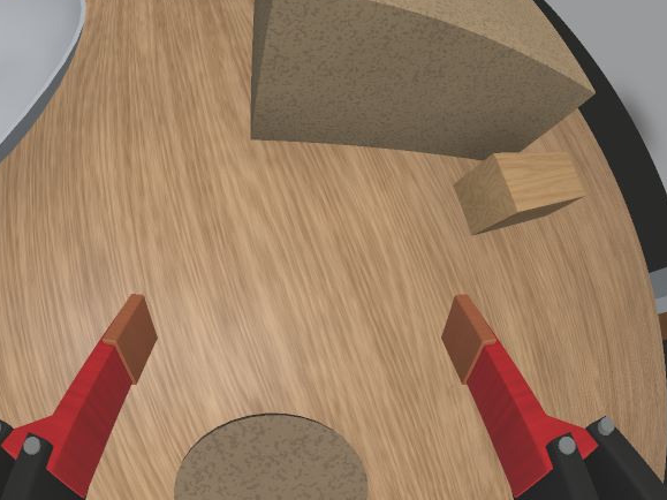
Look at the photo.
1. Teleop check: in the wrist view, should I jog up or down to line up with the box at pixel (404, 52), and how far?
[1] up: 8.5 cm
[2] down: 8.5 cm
1
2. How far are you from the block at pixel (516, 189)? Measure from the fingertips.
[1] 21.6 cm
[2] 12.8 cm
2
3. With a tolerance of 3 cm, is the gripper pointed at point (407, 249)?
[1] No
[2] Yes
1
